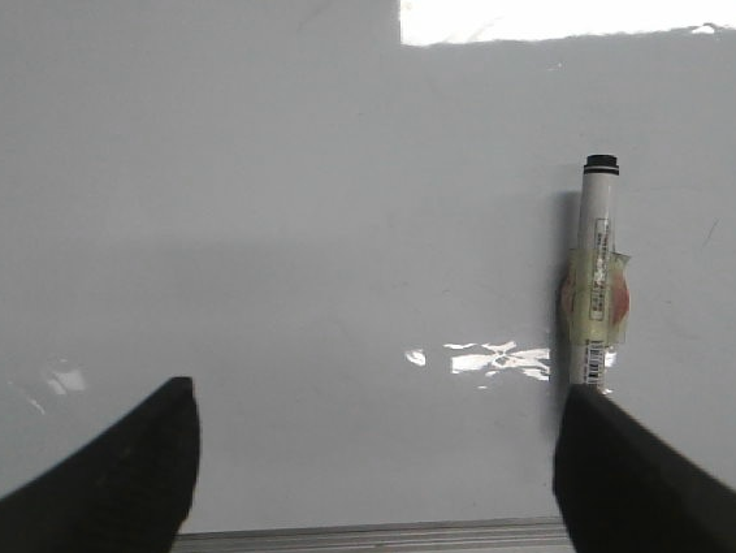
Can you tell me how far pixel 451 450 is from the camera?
0.302 m

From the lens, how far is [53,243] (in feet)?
1.015

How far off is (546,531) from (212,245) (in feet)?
0.667

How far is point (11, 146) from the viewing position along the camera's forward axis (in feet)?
1.023

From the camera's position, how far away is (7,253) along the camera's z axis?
309 millimetres

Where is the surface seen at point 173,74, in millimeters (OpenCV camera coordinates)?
(-95, -99, 313)

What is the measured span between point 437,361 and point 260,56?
171mm

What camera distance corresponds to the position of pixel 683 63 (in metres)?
0.309

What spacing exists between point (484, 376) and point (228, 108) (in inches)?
7.03

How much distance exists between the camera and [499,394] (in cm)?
30.3

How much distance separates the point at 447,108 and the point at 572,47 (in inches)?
2.71

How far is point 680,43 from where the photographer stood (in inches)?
12.18

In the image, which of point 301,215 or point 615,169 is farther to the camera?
point 301,215

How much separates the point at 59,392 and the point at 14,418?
23 mm

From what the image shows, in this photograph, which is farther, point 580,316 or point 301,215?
point 301,215

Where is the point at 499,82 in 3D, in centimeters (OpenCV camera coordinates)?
(6.5, -9.5, 31.1)

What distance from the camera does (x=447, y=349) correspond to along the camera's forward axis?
0.999 ft

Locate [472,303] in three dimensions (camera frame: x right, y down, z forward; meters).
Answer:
(0.050, 0.013, 0.305)

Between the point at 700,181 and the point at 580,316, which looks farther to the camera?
the point at 700,181

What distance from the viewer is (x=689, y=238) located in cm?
30.5

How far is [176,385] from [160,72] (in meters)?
0.246
